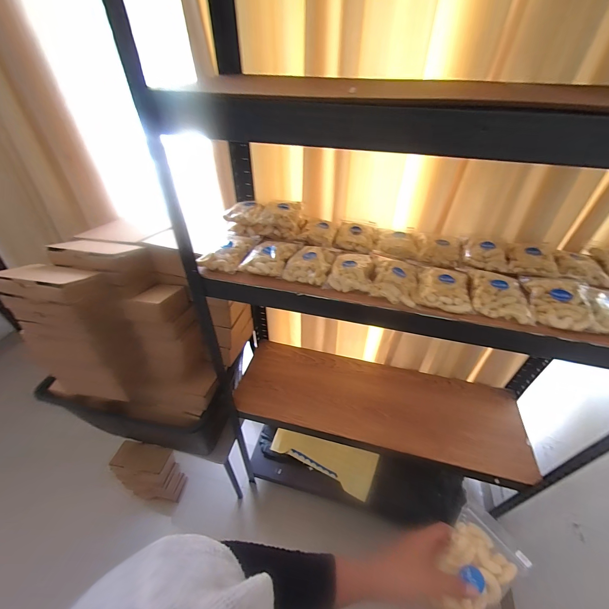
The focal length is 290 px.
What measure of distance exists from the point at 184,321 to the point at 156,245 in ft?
0.650

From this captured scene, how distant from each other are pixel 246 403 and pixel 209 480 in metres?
0.621

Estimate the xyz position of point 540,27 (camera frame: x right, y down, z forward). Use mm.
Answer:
(372, -437, 464)

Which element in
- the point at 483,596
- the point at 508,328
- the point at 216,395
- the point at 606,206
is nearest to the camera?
the point at 483,596

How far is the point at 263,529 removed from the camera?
3.963ft

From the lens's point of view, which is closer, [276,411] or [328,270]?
[328,270]

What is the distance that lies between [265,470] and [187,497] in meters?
0.332

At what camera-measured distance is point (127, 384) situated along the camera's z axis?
774 mm

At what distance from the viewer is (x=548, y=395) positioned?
37.18 inches

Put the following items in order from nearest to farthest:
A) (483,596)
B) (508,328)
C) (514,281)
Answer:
1. (483,596)
2. (508,328)
3. (514,281)

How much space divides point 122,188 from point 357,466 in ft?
4.431

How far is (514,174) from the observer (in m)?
0.607

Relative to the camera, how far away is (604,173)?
1.857 feet

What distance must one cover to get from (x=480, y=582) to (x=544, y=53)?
0.781 m

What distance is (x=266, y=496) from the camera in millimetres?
1253

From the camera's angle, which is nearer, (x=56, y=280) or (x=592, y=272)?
(x=592, y=272)

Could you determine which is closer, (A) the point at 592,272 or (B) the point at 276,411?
(A) the point at 592,272

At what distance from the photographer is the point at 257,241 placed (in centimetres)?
64.6

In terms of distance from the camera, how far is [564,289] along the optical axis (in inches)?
19.39

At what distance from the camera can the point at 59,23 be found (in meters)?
0.687

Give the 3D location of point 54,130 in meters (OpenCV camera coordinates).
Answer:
(-0.682, -0.475, 0.801)

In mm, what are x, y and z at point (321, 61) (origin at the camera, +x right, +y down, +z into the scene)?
(34, -479, 578)

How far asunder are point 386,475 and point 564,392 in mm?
686
